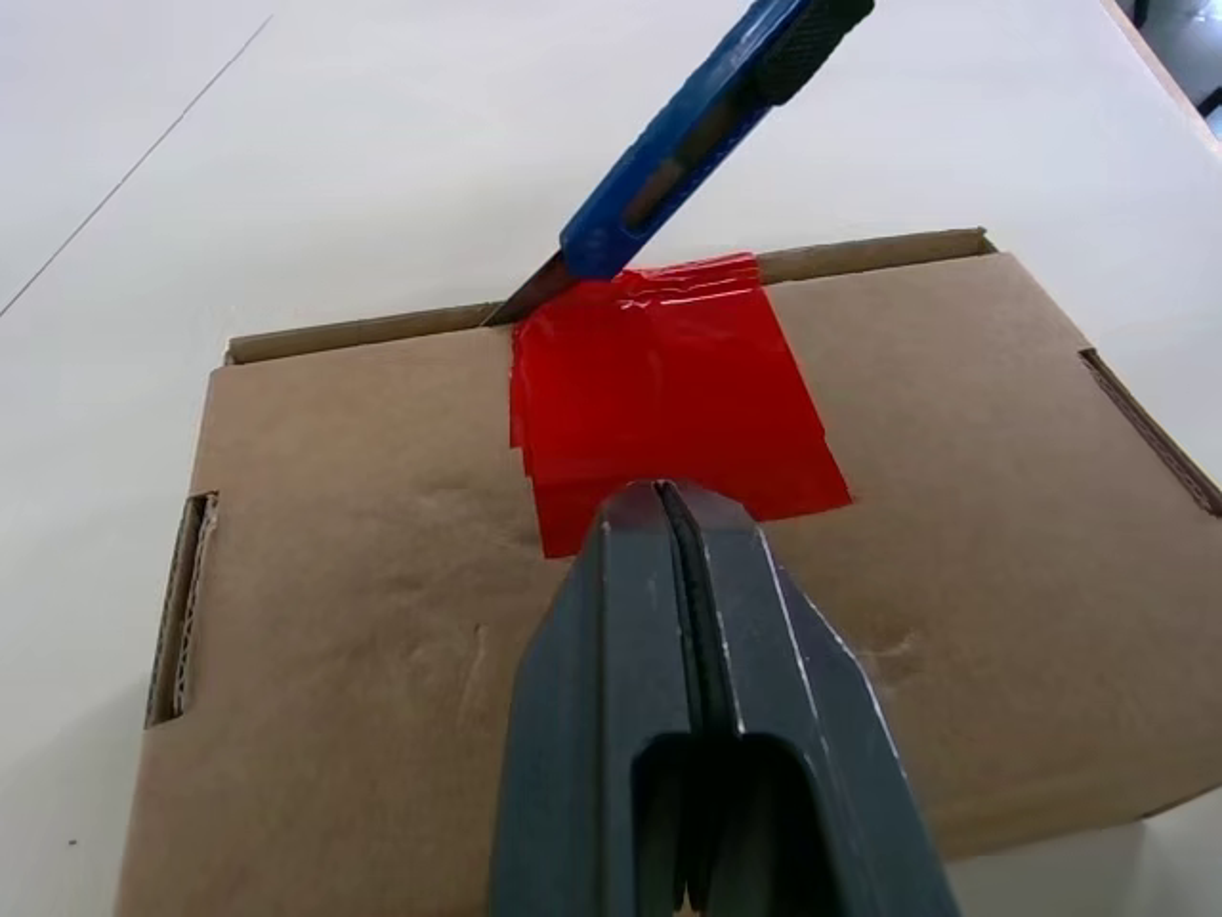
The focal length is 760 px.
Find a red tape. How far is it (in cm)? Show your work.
Pixel: (652, 373)
Opposite edges: (511, 428), (801, 378)
Apparent size = sqrt((801 - 511)**2 + (428 - 378)**2) = 294 px
Actual size ~ 4.9 cm
Distance = focal length * actual size / apparent size = 760 * 4.9 / 294 = 12.7 cm
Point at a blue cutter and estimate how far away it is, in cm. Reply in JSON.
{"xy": [783, 39], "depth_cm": 10.6}
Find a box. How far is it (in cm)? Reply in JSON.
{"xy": [1016, 574], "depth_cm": 10.5}
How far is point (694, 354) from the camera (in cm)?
12.9
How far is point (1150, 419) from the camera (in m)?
0.122
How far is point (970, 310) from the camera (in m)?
0.138
